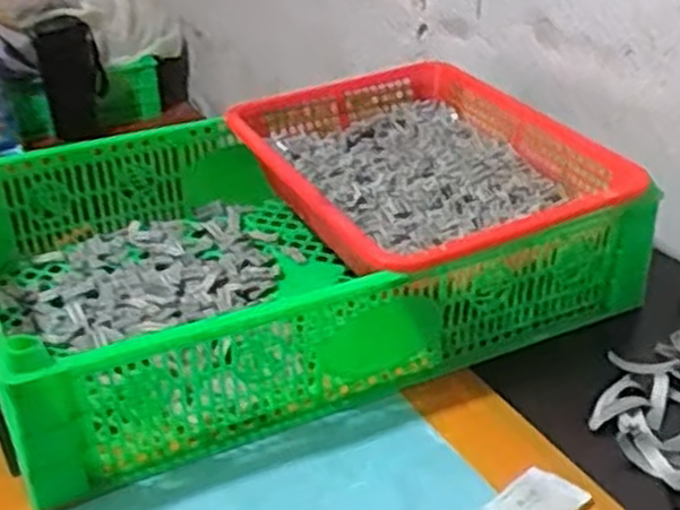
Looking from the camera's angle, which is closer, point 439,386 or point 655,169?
point 439,386

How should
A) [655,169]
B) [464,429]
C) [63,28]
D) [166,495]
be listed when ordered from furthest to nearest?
[63,28] → [655,169] → [464,429] → [166,495]

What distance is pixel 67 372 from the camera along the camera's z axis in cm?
48.6

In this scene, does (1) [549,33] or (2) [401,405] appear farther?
(1) [549,33]

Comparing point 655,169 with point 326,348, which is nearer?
point 326,348

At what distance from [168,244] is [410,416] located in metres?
0.26

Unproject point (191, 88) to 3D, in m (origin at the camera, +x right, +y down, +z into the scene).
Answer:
(-0.264, -0.297, 1.618)

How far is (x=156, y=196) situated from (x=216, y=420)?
10.37 inches

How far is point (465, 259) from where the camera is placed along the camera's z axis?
585 millimetres

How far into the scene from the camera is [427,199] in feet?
2.43

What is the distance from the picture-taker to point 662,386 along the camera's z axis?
0.61 metres

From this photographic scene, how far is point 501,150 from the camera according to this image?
0.76m

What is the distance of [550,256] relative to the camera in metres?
0.64

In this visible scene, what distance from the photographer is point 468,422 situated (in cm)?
60.0

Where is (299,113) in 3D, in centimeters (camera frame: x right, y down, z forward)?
(-3.6, -12.5, 80.1)

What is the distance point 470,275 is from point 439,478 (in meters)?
0.14

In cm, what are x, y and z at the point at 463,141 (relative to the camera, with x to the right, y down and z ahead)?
(10.7, -9.8, 78.5)

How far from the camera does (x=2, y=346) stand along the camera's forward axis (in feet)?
1.57

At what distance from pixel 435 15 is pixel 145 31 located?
620mm

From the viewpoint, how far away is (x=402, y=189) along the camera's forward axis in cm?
75.9

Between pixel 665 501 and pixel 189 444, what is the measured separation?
288mm

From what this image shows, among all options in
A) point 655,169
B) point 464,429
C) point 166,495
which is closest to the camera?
point 166,495

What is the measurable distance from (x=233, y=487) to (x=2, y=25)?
1062mm
